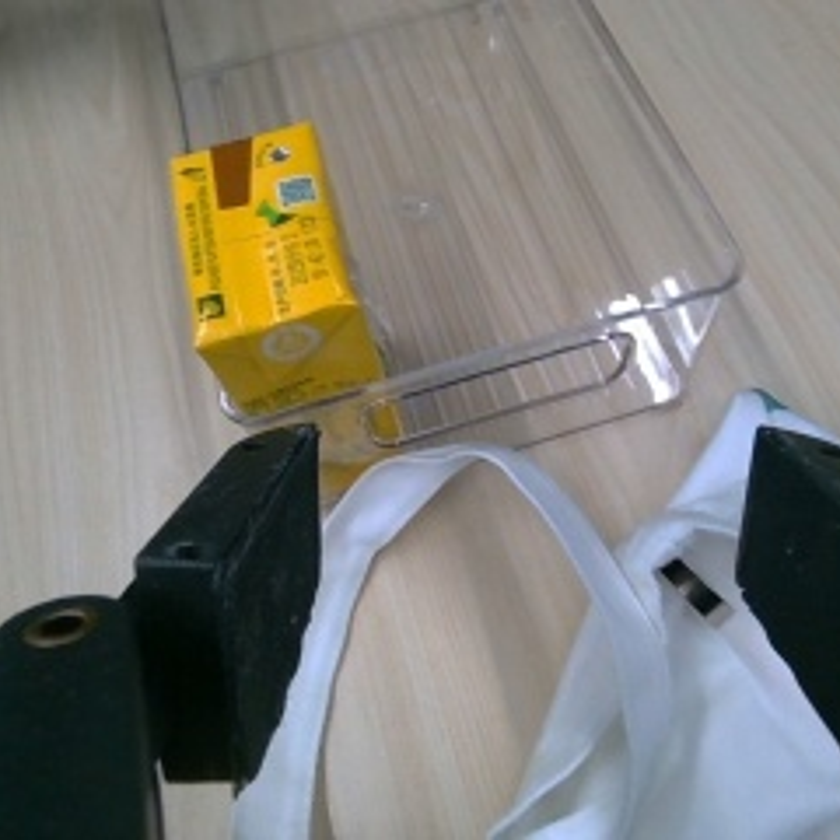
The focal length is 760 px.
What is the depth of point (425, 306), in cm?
31.6
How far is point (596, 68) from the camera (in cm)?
37.1
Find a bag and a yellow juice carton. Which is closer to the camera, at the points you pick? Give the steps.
Bag: pixel (687, 750), depth ~ 20.9 cm
Yellow juice carton: pixel (285, 344), depth ~ 18.7 cm
Depths: 18.7 < 20.9
Closer to the camera: yellow juice carton
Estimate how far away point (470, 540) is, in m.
0.270
